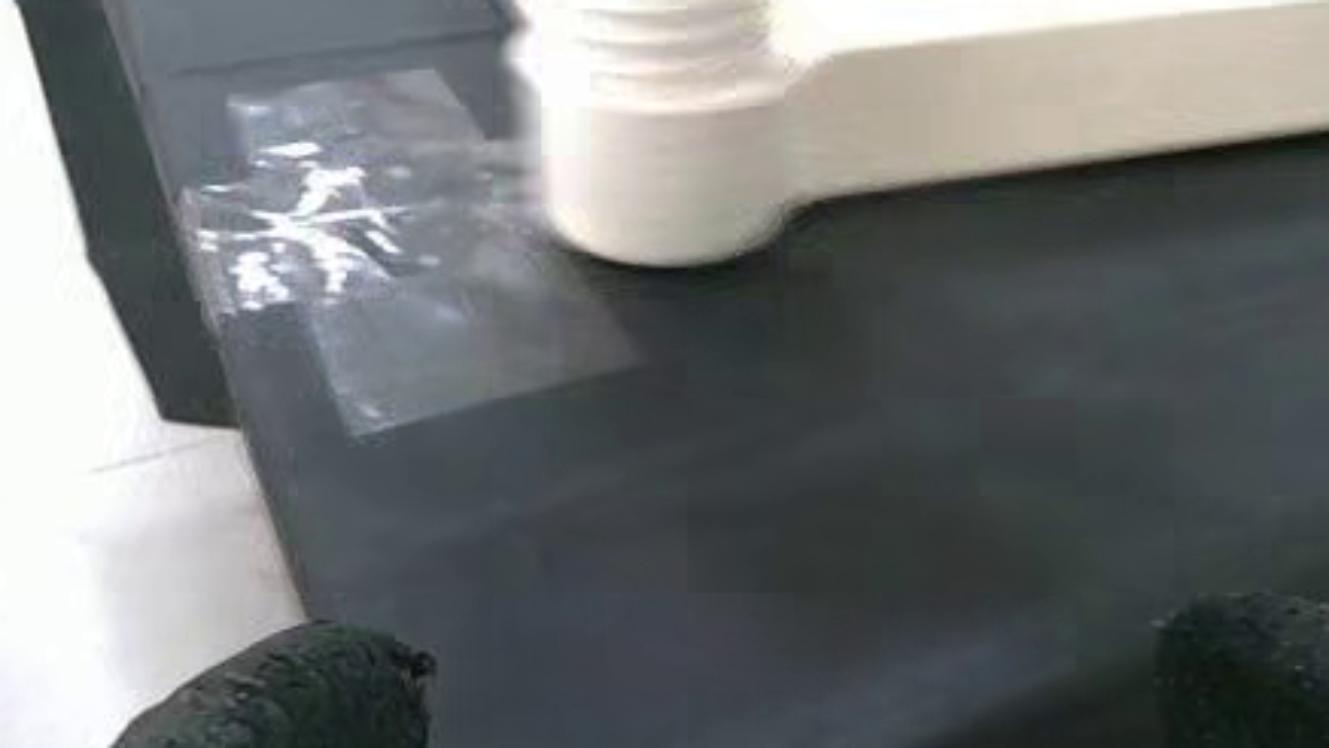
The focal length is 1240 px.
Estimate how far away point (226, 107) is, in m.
0.282
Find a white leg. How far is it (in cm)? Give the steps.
Position in the image: (649, 65)
Endpoints: (523, 43), (766, 35)
Apparent size = √((766 - 523)² + (43 - 35)²) = 243 px
True size ≈ 4.5 cm
Distance = focal length · true size / apparent size = 1240 · 4.5 / 243 = 23.0 cm
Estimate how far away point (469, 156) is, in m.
0.265
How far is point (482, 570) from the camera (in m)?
0.176
